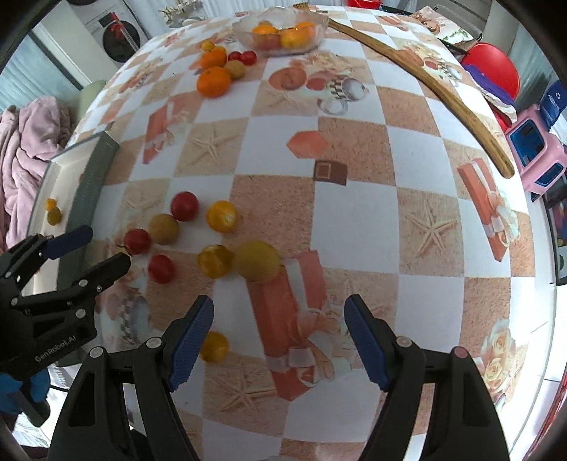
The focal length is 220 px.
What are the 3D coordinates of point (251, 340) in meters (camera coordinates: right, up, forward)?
(-0.018, -0.066, 0.136)

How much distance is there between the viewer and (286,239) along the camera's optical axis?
0.490 feet

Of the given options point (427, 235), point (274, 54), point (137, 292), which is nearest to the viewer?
point (427, 235)

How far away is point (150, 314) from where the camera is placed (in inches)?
5.92

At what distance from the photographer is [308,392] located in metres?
0.12

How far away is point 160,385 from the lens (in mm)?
51

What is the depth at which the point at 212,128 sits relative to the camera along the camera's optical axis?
0.19 metres

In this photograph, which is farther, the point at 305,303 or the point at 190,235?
the point at 190,235

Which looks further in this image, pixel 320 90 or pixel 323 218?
pixel 320 90

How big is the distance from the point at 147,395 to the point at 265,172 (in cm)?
15.9

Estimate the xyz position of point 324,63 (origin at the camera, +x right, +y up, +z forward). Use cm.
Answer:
(5.6, 21.7, 19.4)

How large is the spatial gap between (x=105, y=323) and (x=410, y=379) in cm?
24.0

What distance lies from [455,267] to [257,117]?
214 millimetres

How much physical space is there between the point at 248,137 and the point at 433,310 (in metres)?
0.20

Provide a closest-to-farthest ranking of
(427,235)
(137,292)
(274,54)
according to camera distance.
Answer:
(427,235)
(137,292)
(274,54)

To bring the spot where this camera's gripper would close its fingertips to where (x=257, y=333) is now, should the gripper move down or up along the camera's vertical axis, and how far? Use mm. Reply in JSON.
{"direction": "down", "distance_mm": 24}

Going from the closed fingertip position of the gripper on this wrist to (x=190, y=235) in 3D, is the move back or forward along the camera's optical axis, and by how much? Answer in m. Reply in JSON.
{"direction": "forward", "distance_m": 0.032}

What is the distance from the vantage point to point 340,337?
0.13 m

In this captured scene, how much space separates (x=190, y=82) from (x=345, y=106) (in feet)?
0.68

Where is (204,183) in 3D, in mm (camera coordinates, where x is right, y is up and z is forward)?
(-62, 49, 171)

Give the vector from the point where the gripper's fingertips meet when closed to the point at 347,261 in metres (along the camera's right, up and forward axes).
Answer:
(0.045, 0.024, 0.011)

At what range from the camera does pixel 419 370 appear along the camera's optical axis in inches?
2.09

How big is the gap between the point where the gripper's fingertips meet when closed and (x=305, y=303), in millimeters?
19

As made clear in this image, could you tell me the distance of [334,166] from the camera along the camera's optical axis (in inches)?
6.21

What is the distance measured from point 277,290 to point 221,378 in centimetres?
7.8

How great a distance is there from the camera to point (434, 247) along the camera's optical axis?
131 millimetres

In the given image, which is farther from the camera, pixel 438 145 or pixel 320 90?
pixel 320 90
